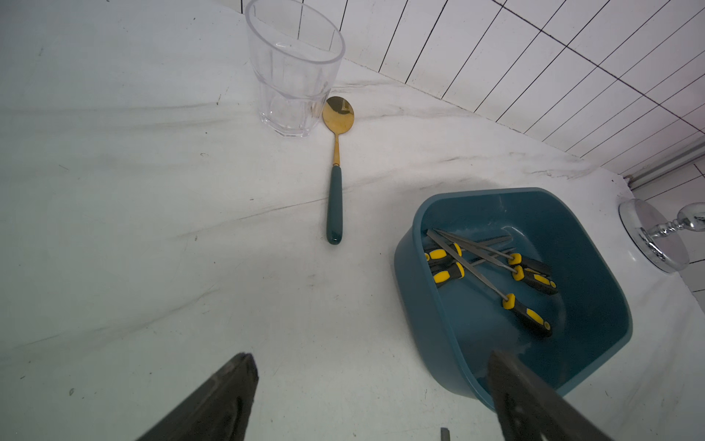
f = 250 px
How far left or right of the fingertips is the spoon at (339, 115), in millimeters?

left by 29 mm

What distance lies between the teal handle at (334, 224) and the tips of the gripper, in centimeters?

14.9 cm

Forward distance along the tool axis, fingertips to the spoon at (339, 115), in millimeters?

254 mm

